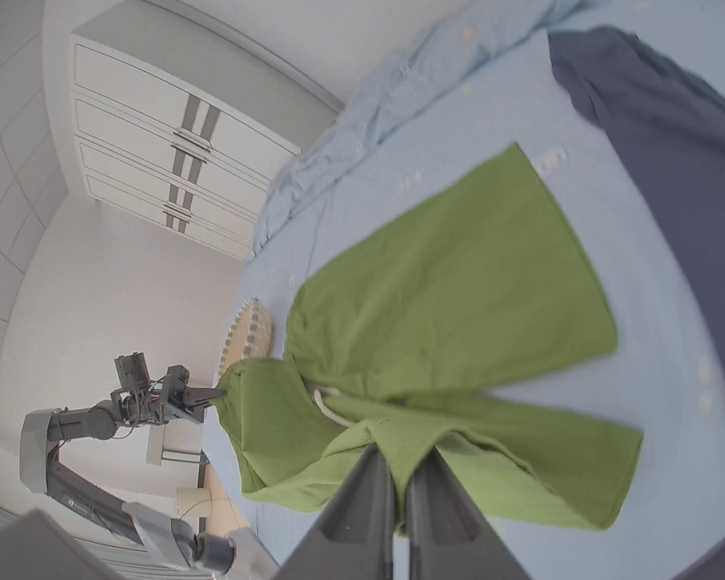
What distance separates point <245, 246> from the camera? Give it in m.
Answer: 2.311 m
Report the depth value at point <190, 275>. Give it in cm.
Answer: 277.1 cm
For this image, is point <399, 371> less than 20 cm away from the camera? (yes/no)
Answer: No
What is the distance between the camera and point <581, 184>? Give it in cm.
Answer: 19.1 cm
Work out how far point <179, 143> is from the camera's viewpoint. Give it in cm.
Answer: 127.6 cm
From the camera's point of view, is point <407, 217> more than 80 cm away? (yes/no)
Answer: No
